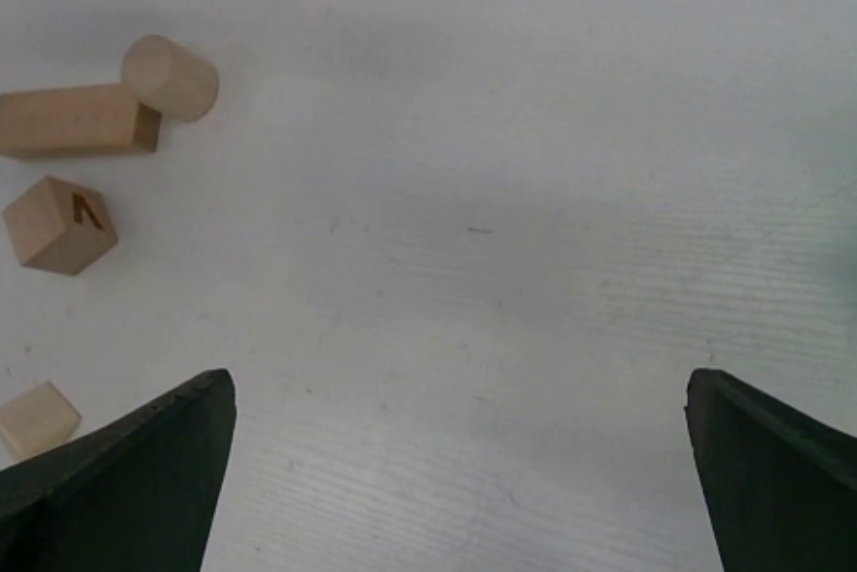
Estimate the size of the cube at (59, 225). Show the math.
Actual size ≈ 4.6 cm
Edge pixels: (18, 257), (101, 195)
Size in the image = √((101 - 18)² + (257 - 195)²) = 104 px
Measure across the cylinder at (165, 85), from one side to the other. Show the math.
Actual size ≈ 2.9 cm
Edge pixels: (154, 109), (184, 49)
Size in the image = √((184 - 154)² + (109 - 49)²) = 67 px
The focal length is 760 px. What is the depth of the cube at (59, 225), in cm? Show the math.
Depth = focal length · actual size / size in the image = 760 · 4.6 / 104 = 33.6 cm
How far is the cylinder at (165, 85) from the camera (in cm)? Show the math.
Depth = focal length · actual size / size in the image = 760 · 2.9 / 67 = 32.9 cm
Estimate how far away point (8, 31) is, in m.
0.398
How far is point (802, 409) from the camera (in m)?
0.242
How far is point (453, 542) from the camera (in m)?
0.274
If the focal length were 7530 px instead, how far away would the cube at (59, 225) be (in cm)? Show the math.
Depth = focal length · actual size / size in the image = 7530 · 4.6 / 104 = 333.1 cm
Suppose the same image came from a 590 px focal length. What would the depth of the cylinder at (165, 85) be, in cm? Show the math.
Depth = focal length · actual size / size in the image = 590 · 2.9 / 67 = 25.5 cm
